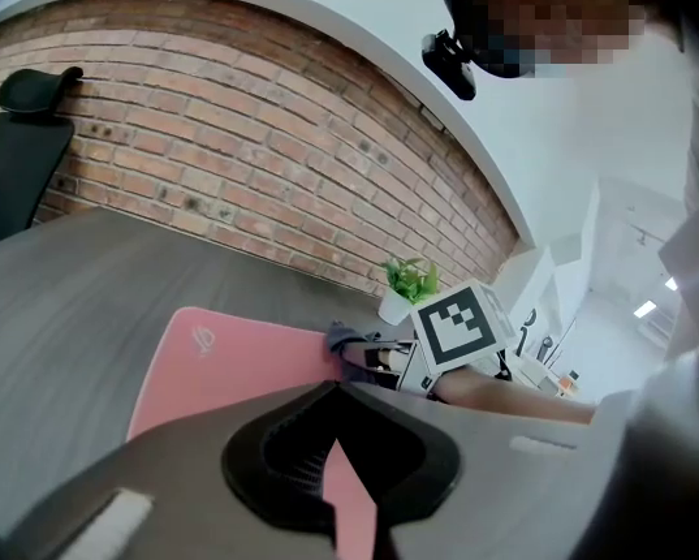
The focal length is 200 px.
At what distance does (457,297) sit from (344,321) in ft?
1.12

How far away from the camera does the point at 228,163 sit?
0.42m

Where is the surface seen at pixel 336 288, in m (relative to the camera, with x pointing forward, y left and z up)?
(0.651, 0.043, -0.028)

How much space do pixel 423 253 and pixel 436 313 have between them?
2.271 feet

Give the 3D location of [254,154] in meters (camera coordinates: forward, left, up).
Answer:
(0.438, 0.246, 0.339)

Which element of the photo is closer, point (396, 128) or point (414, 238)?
point (396, 128)

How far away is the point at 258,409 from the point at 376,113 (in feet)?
2.37

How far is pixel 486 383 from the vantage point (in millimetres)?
140

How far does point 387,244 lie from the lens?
0.71 m

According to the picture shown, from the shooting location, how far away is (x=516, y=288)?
1.01 meters

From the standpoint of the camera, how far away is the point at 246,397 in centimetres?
17.7

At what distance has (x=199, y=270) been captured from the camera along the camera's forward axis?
1.110 feet

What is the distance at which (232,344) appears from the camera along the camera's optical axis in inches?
9.14

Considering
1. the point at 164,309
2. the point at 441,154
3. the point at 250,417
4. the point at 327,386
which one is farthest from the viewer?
the point at 441,154

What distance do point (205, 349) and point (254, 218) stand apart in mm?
417

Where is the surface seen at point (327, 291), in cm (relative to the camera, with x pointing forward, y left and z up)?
(59.0, 6.7, -3.3)

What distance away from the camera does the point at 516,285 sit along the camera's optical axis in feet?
3.32

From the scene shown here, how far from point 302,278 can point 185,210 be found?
0.39 metres

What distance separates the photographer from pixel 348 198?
589mm

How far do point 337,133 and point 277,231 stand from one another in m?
0.34

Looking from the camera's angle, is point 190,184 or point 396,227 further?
point 396,227

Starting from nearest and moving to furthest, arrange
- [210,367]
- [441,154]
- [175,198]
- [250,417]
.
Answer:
[250,417], [210,367], [175,198], [441,154]

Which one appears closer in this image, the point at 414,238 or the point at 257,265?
the point at 257,265
